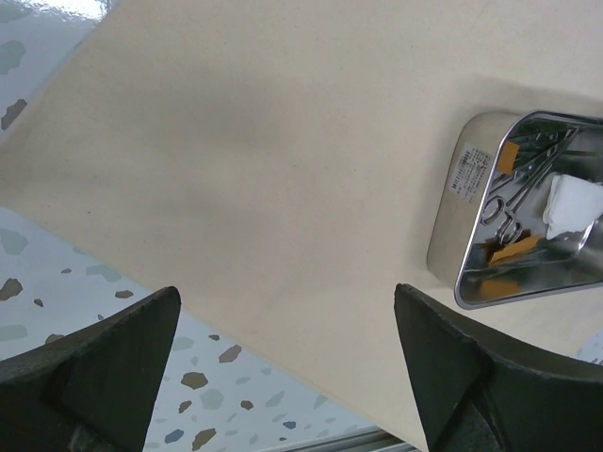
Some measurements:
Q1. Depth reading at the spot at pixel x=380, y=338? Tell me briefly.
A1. Looks like 339 mm.

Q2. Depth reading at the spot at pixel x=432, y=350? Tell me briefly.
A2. Looks like 106 mm.

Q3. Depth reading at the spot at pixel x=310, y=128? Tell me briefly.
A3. Looks like 234 mm.

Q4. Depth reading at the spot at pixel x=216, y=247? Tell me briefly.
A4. Looks like 243 mm.

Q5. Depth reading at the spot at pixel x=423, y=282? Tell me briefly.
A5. Looks like 331 mm.

